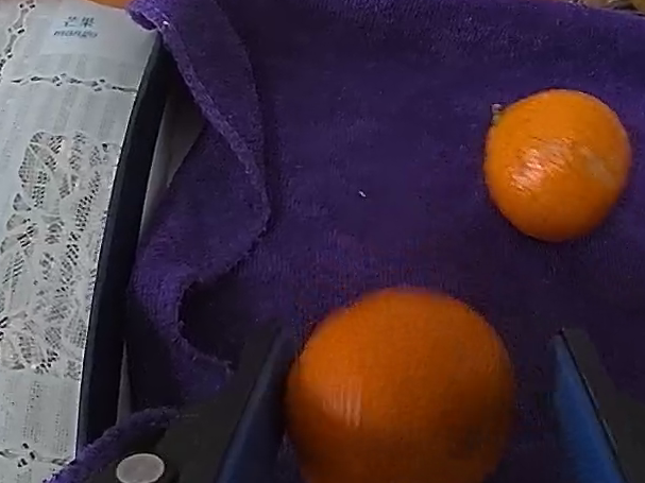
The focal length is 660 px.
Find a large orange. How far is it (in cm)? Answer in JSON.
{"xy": [397, 406], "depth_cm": 9.5}
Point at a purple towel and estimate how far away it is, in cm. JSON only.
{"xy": [333, 175], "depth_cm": 19.1}
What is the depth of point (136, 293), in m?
0.13
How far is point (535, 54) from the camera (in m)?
0.23
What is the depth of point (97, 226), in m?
0.16
